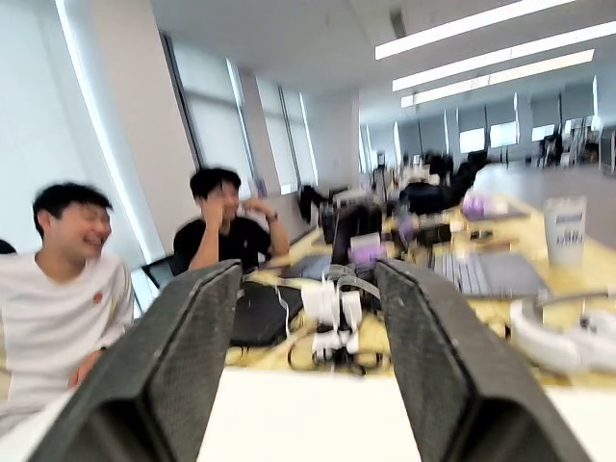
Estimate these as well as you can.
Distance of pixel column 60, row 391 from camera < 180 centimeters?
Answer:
yes
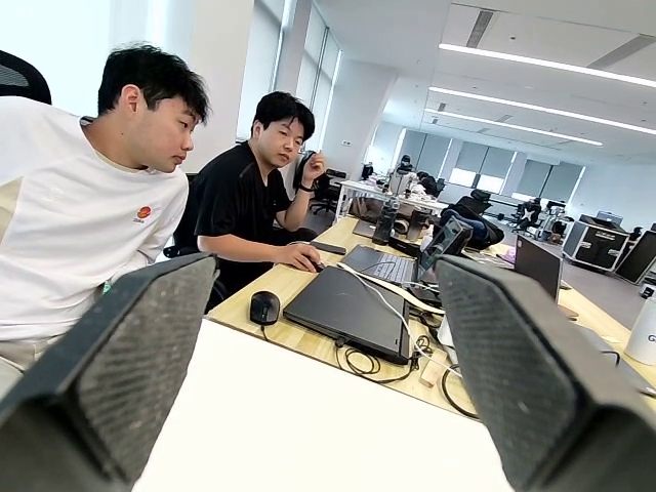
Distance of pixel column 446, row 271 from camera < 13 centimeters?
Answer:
yes
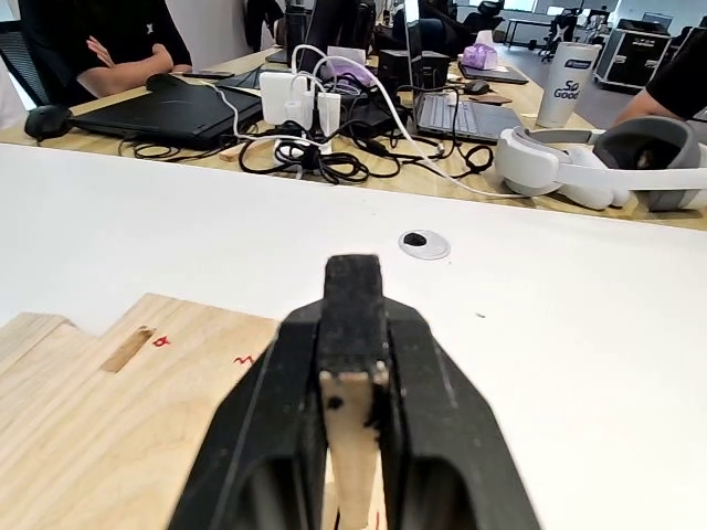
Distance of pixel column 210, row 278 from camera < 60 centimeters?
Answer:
yes
